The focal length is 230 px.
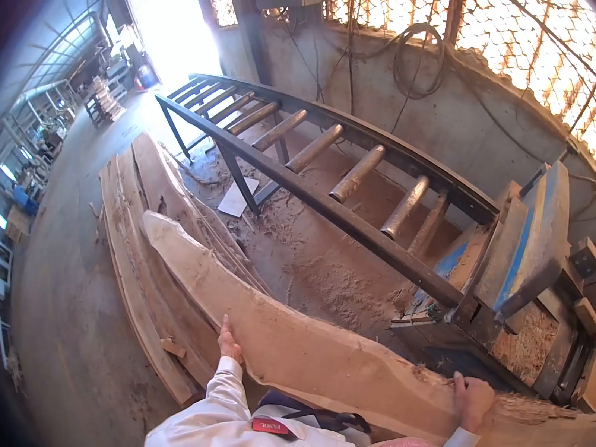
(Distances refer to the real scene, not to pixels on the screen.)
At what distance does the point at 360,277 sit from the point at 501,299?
1.183 m

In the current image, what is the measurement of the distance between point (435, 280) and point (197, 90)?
2094mm

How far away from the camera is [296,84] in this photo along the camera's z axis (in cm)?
160.4

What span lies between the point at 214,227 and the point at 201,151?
139.1 cm

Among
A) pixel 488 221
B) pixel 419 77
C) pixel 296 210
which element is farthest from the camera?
pixel 296 210

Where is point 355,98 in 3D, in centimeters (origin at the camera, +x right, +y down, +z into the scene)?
(36.4, -85.2, 133.8)

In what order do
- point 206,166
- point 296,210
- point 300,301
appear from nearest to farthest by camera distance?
point 300,301 < point 296,210 < point 206,166

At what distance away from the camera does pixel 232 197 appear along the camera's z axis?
2.032 m

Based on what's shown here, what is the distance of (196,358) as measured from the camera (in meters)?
1.135

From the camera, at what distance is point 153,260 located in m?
1.529

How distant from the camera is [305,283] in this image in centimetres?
153.7

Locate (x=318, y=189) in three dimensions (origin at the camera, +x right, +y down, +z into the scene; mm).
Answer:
(186, -307, 2041)

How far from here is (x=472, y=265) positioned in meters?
0.592

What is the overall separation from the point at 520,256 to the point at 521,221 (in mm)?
113

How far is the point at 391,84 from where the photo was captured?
1032mm

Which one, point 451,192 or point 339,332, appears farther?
point 451,192

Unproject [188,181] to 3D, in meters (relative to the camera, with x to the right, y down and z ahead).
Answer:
(-1.165, -0.451, 2.199)

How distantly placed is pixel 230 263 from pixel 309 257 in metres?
0.574

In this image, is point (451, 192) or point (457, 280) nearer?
point (457, 280)

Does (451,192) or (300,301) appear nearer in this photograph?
(451,192)

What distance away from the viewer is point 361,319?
4.486 feet

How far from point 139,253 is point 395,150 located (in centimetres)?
194.8

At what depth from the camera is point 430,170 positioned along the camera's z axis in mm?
721
